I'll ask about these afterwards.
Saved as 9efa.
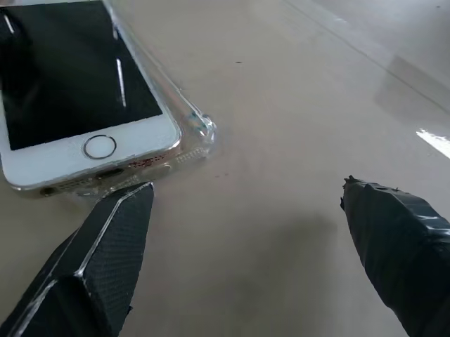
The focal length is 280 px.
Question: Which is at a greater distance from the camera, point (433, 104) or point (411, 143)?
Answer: point (433, 104)

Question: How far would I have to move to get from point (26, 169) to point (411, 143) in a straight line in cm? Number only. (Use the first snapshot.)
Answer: 16.9

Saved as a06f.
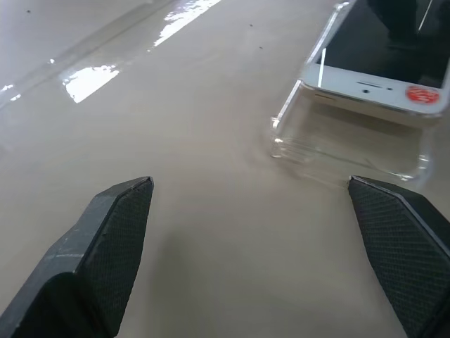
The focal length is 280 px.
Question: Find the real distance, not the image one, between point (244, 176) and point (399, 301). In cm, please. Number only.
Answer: 6.5

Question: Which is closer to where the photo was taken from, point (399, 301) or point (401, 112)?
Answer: point (399, 301)

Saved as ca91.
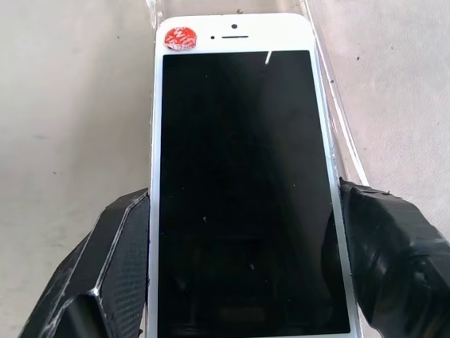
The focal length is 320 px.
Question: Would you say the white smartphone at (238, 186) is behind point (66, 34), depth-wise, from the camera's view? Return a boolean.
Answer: False

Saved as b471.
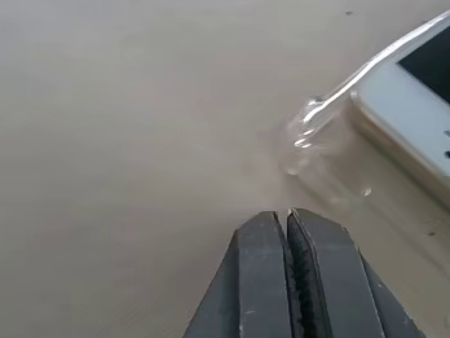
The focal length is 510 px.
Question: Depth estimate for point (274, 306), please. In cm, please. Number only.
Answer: 6.6

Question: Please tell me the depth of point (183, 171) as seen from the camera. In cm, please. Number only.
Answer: 11.4

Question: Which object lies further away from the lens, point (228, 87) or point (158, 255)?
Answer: point (228, 87)

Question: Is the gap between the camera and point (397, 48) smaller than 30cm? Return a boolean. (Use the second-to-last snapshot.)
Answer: True

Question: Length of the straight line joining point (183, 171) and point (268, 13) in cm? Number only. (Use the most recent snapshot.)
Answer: 5.8

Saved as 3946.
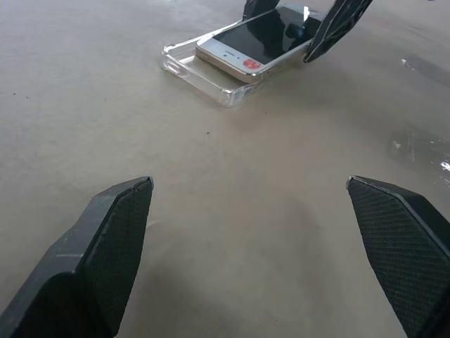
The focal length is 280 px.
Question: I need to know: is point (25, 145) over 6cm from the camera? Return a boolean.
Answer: True

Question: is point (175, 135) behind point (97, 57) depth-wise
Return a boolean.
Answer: False

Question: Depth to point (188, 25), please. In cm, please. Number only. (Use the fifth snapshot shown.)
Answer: 22.2

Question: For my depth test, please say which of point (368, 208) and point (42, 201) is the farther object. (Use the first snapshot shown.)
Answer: point (42, 201)

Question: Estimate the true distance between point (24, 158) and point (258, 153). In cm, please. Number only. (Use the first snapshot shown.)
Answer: 9.0

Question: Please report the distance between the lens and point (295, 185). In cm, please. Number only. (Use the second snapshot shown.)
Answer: 10.9

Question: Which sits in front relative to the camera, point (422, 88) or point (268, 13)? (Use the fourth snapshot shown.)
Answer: point (422, 88)

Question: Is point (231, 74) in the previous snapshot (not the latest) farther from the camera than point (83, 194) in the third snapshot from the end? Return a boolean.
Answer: True

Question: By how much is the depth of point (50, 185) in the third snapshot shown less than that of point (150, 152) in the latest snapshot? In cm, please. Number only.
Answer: 2.1

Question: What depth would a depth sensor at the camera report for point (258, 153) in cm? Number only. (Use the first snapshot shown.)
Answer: 12.4

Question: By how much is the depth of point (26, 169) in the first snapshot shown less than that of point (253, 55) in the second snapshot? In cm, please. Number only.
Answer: 6.3

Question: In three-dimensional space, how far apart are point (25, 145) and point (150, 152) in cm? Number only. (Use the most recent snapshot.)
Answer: 5.3

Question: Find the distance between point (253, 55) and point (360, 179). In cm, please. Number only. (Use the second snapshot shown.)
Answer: 10.0

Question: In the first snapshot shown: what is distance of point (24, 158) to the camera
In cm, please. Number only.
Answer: 9.6

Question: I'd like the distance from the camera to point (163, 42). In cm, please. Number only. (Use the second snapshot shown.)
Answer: 18.1

